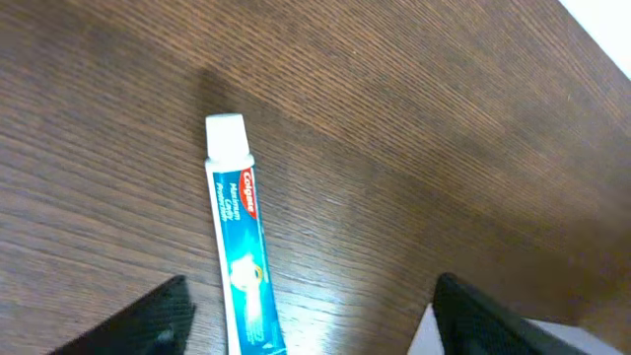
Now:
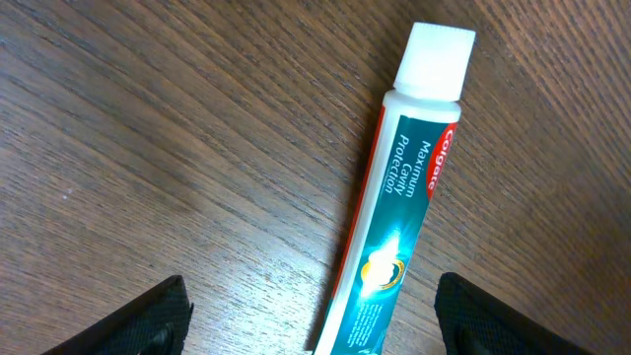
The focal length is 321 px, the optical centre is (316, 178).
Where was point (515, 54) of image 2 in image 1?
[291, 114]
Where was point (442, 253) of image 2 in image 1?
[303, 255]
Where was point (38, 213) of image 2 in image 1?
out of view
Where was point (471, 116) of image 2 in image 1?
[280, 158]
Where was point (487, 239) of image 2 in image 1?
[332, 235]
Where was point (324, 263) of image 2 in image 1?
[214, 284]
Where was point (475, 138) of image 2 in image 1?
[289, 170]
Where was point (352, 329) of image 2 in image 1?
[246, 328]
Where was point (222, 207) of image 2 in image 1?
[121, 261]
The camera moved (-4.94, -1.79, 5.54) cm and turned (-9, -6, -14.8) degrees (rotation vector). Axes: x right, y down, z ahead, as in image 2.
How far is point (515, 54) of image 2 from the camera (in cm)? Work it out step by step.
Same point in image 1: (291, 114)
Lens distortion: small
Corrected for the turn = (291, 114) rotated by (9, 6, 14.8) degrees = (349, 60)
Disparity in x = 349 - 515 = -166 px
Pixels from centre = 349 - 316 = 33 px
Depth = (focal length * move right - pixels from centre * move ahead) / disparity = (321 * (-4.94) - 33 * 5.54) / (-166) = (-1585.74 - 182.82) / (-166) = -1768.56 / (-166) = 10.7 cm
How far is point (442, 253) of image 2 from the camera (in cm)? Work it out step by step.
Same point in image 1: (303, 255)
Lens distortion: small
Corrected for the turn = (303, 255) rotated by (9, 6, 14.8) degrees = (324, 202)
Disparity in x = 324 - 442 = -118 px
Pixels from centre = 324 - 316 = 8 px
Depth = (focal length * move right - pixels from centre * move ahead) / disparity = (321 * (-4.94) - 8 * 5.54) / (-118) = (-1585.74 - 44.32) / (-118) = -1630.06 / (-118) = 13.8 cm
